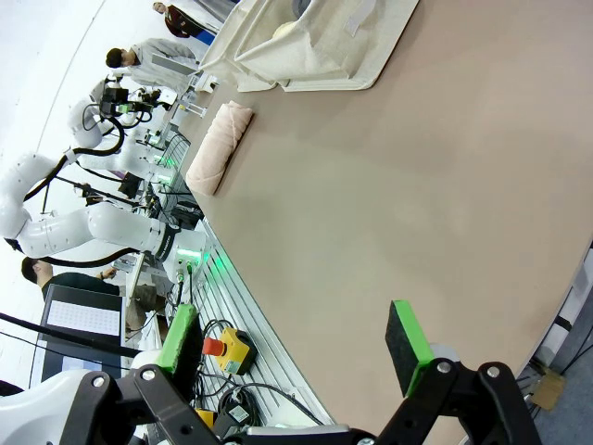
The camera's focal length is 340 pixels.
Out of the point at <163, 208> and the point at <109, 21>, closest to the camera is the point at <163, 208>.
Out of the point at <556, 419> and the point at <120, 313>, closest to the camera is the point at <556, 419>.
Looking through the camera, the point at <472, 359> is about 0.20 meters away.
Measured from the camera, the point at <31, 72> is 3.25 meters away.
The point at <124, 310> appears at a camera distance of 1.26 meters.
The point at <163, 208> and the point at <556, 419> sit about 2.11 meters from each other.
Taking depth into account, the point at <109, 21> and the point at <31, 72> are 1.37 meters apart.
